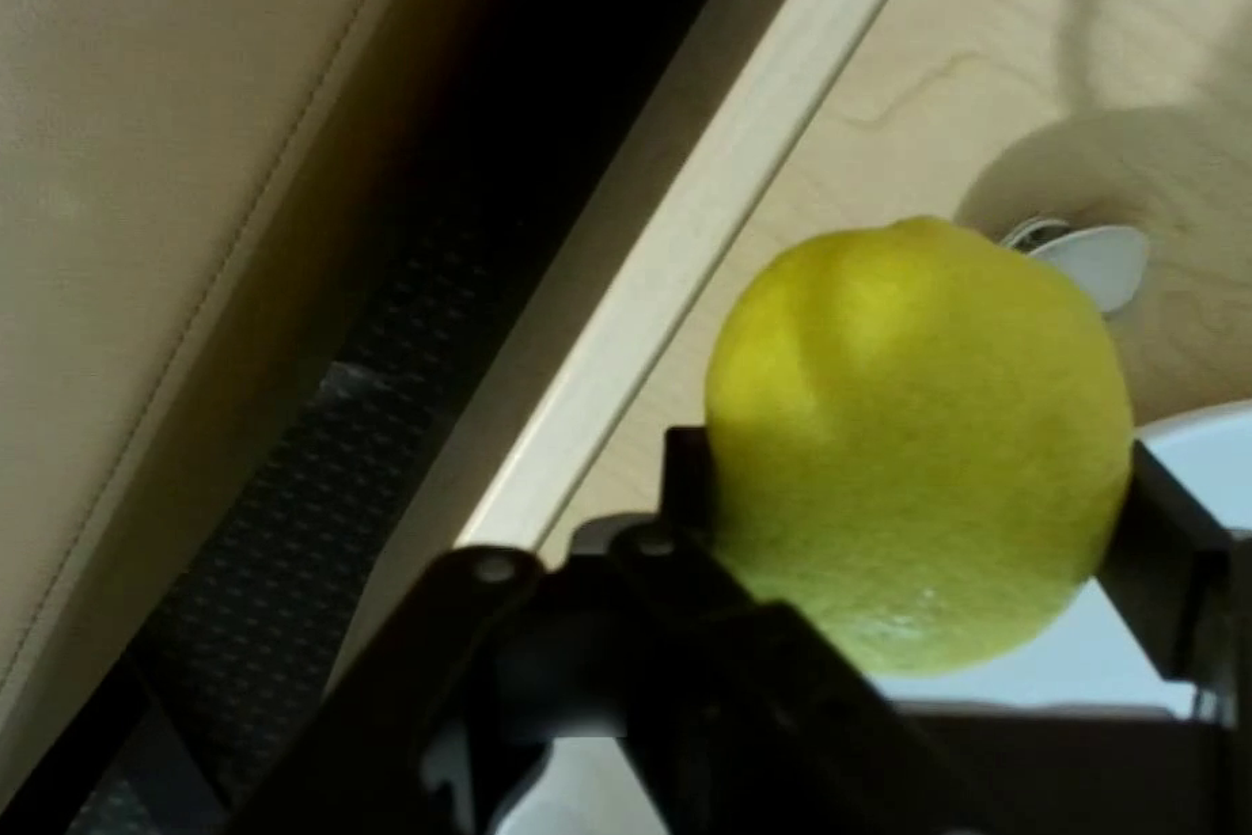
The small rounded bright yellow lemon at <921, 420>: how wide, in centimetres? 6.4 centimetres
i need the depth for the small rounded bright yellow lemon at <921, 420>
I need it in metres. 0.140 metres
